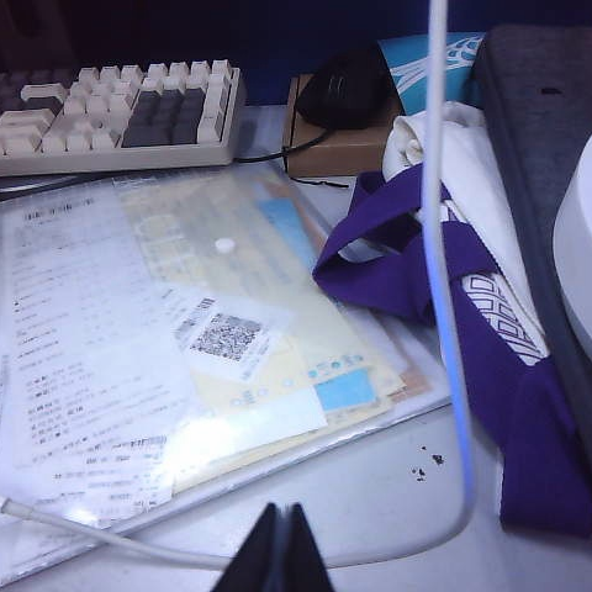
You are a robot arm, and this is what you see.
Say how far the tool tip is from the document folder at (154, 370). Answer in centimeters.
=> It measures 19.4 cm.
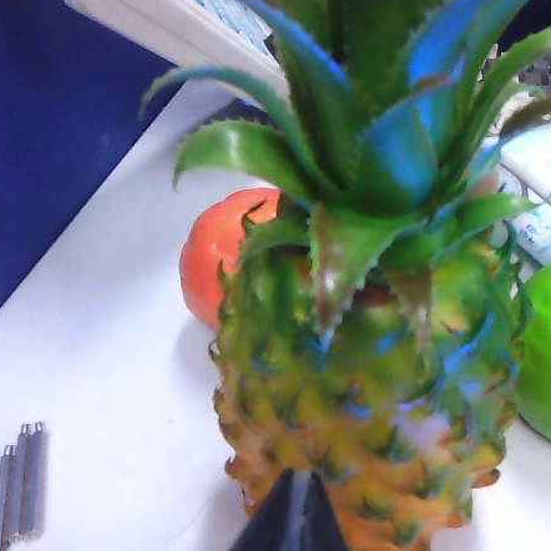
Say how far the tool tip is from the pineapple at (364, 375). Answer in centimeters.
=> It measures 5.1 cm.
